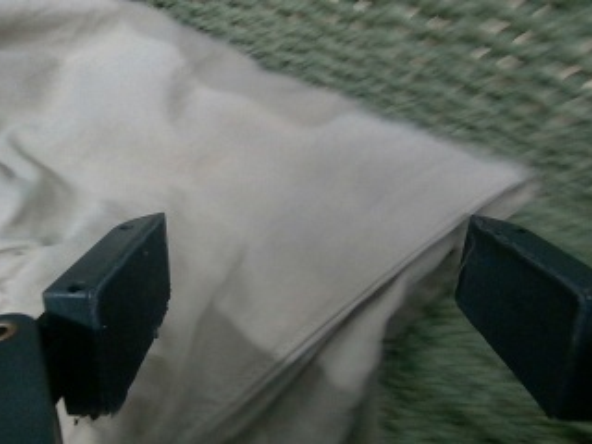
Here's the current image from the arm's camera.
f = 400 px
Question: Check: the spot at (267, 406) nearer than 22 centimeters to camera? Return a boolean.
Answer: True

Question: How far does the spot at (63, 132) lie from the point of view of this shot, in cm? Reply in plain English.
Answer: In this image, the depth of the spot at (63, 132) is roughly 15.5 centimeters.

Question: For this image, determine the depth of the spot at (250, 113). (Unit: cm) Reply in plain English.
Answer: The spot at (250, 113) has a depth from the camera of 16.1 centimeters.

